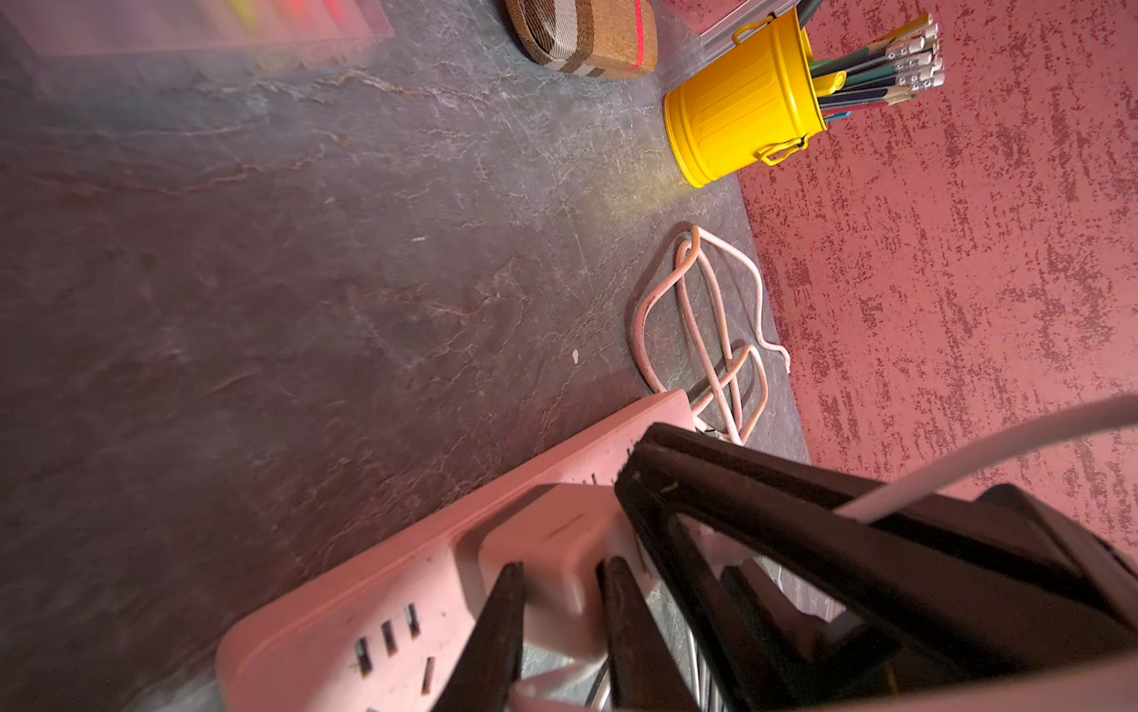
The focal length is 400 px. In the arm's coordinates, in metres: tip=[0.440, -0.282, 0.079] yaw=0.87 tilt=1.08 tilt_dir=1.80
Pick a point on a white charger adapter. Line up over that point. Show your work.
White charger adapter: pixel (555, 541)
Spot straight below the gripper: (565, 579)
Gap right in the image ≈ -0.003 m
Gap up in the image ≈ 0.008 m
Image right, in the arm's axes = (cos(yaw), sin(yaw)) = (cos(0.87), sin(0.87)) = (0.645, 0.764)
Image up, in the arm's axes = (-sin(yaw), cos(yaw)) = (-0.764, 0.645)
Move = gap right × image right + gap up × image up = -0.003 × (0.645, 0.764) + 0.008 × (-0.764, 0.645) = (-0.008, 0.003) m
New position = tip + move = (0.440, -0.282) + (-0.008, 0.003) = (0.432, -0.279) m
Length of the move = √((-0.008)² + 0.003²) = 0.009 m
Lined up before the move (within 0.02 m)? 0.009 < 0.02, so yes
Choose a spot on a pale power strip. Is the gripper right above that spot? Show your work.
Pale power strip: pixel (345, 615)
Spot straight below the gripper: (565, 579)
Gap right in the image ≈ -0.035 m
Gap up in the image ≈ -0.007 m
Image right, in the arm's axes = (cos(yaw), sin(yaw)) = (cos(0.87), sin(0.87)) = (0.645, 0.764)
Image up, in the arm's axes = (-sin(yaw), cos(yaw)) = (-0.764, 0.645)
Move = gap right × image right + gap up × image up = -0.035 × (0.645, 0.764) + (-0.007) × (-0.764, 0.645) = (-0.017, -0.031) m
New position = tip + move = (0.440, -0.282) + (-0.017, -0.031) = (0.423, -0.313) m
Length of the move = √((-0.017)² + (-0.031)²) = 0.035 m
Lined up (within 0.02 m)? 0.035 ≥ 0.02, so no
